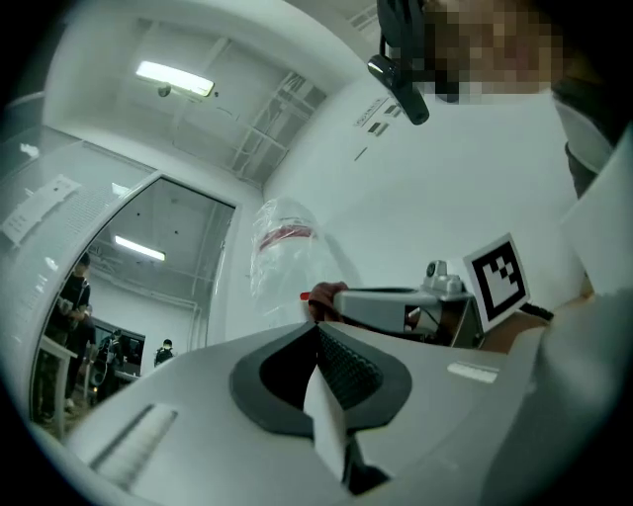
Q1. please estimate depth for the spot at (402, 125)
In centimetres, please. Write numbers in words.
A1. forty-seven centimetres

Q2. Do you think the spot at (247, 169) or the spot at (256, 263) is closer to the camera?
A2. the spot at (256, 263)

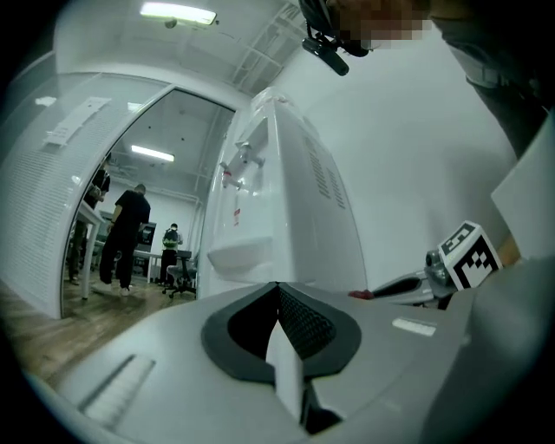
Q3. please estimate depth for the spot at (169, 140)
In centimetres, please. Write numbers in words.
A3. two hundred fifty-four centimetres

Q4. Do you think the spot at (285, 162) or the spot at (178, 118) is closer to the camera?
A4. the spot at (285, 162)

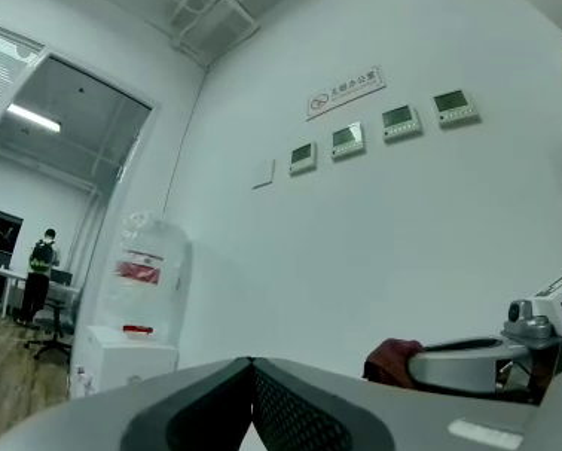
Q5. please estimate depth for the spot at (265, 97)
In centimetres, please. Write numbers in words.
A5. ninety-six centimetres

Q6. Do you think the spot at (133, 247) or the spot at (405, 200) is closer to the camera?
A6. the spot at (405, 200)

